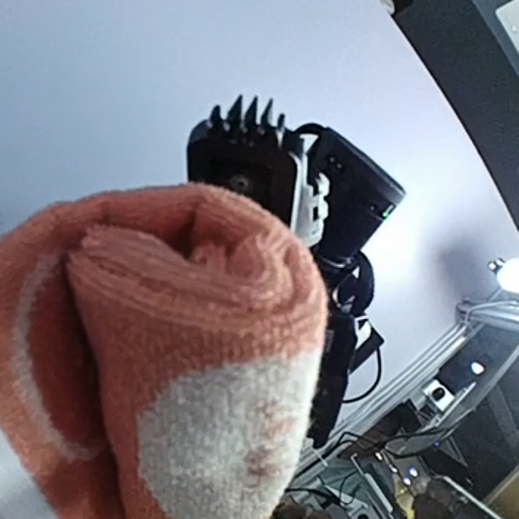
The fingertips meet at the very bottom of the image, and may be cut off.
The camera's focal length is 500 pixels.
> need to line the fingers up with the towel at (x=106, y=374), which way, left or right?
left
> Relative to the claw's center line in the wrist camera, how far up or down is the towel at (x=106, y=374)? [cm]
up by 2.8
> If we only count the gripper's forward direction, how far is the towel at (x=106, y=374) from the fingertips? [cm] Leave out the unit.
1.1
